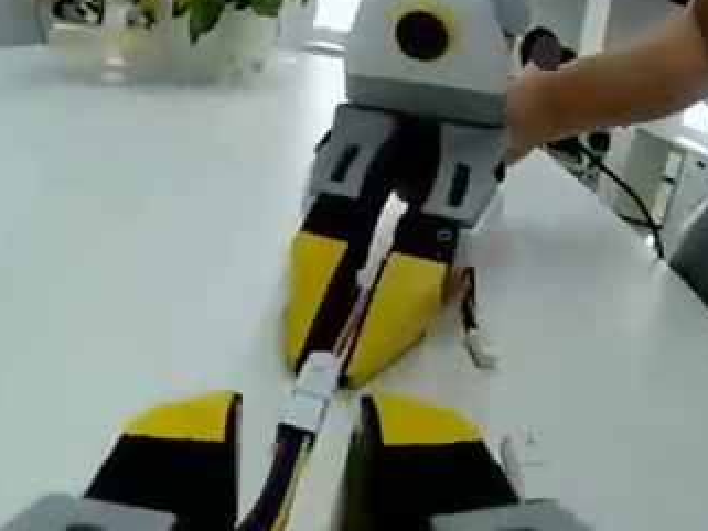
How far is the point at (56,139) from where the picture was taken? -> Approx. 0.309 m
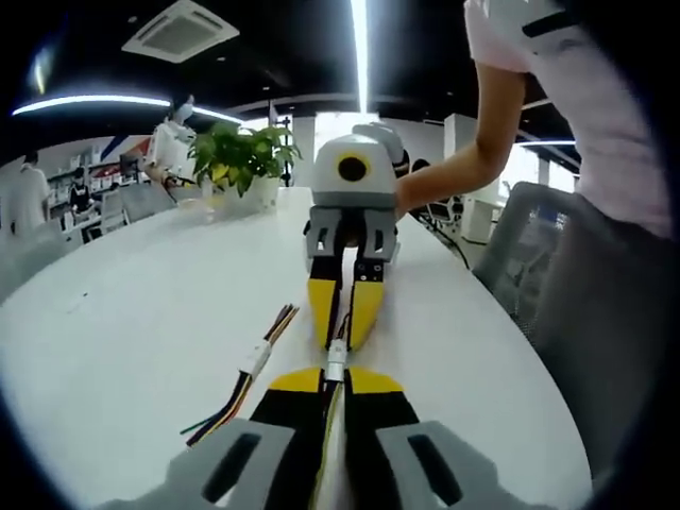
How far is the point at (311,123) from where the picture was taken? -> Approx. 4.777 m
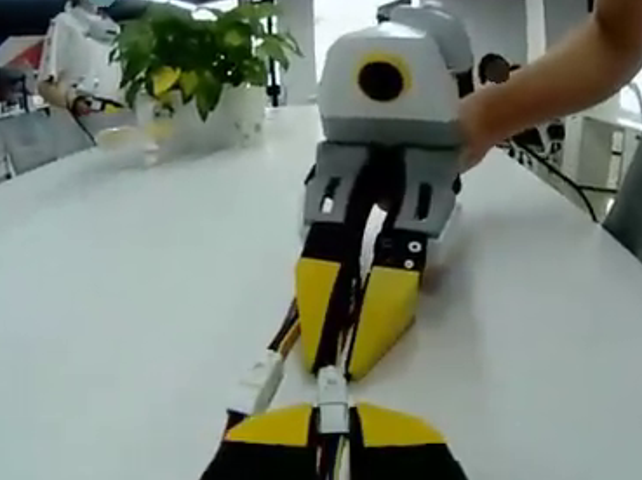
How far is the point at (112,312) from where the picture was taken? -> Approx. 0.196 m
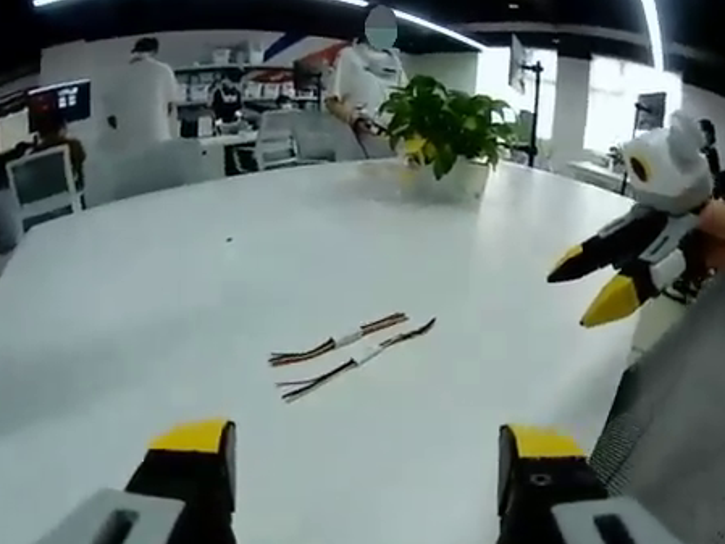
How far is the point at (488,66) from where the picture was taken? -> Approx. 4.911 m
